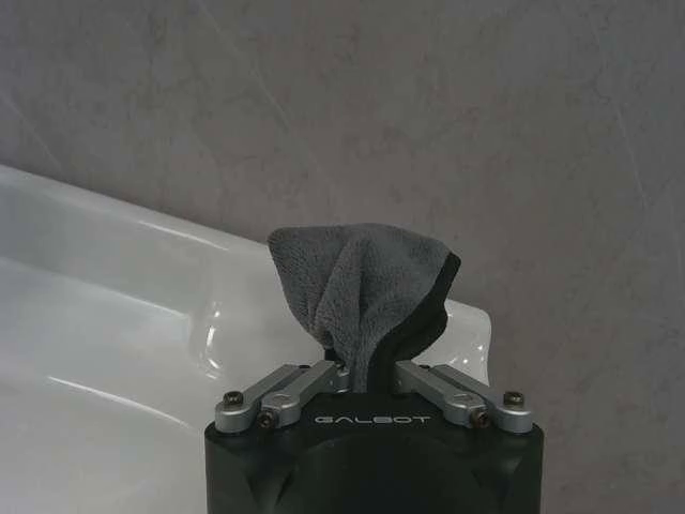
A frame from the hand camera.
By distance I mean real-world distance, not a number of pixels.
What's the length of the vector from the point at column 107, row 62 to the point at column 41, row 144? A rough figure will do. Approximately 0.08 meters.
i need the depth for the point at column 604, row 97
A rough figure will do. Approximately 0.26 meters.
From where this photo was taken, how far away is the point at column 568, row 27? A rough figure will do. Approximately 0.25 meters.
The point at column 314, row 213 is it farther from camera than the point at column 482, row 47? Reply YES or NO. YES.
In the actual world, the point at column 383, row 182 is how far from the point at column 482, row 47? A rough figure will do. Approximately 0.11 meters.
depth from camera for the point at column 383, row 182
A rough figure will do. Approximately 0.30 meters.
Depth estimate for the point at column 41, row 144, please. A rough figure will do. Approximately 0.30 meters.
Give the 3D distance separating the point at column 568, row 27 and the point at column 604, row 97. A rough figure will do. Approximately 0.05 meters.
